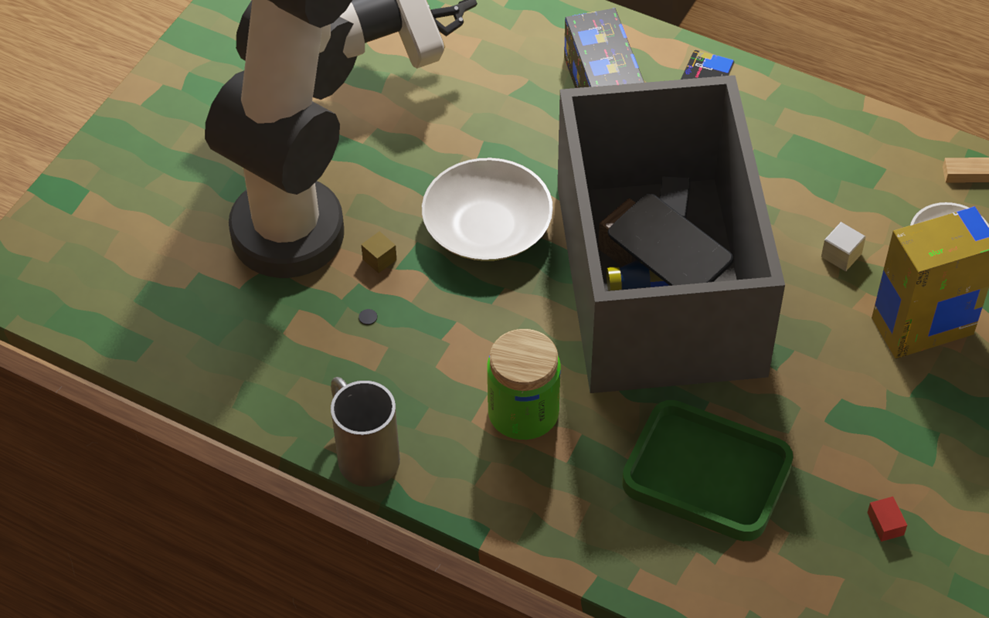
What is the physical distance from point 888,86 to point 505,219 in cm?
143.4

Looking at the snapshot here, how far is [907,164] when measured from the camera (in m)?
2.371

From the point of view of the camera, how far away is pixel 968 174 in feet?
7.685

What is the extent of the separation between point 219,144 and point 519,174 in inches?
14.86

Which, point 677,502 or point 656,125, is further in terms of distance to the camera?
point 656,125

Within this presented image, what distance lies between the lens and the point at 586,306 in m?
2.129

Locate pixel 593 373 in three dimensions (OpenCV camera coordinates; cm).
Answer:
(10.8, 7.0, 214.8)

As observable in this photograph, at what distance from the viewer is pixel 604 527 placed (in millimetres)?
2077

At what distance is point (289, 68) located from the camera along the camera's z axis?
6.806 ft

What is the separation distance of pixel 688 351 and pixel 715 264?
105mm

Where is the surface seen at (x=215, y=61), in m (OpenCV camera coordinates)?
(-0.352, -0.312, 2.483)

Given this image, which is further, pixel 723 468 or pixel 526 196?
pixel 526 196

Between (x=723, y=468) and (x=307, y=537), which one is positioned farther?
(x=723, y=468)

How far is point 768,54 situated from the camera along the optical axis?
3.590 meters

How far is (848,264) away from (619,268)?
269 millimetres

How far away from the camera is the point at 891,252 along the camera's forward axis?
2.129 metres

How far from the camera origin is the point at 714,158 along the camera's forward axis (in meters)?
2.325
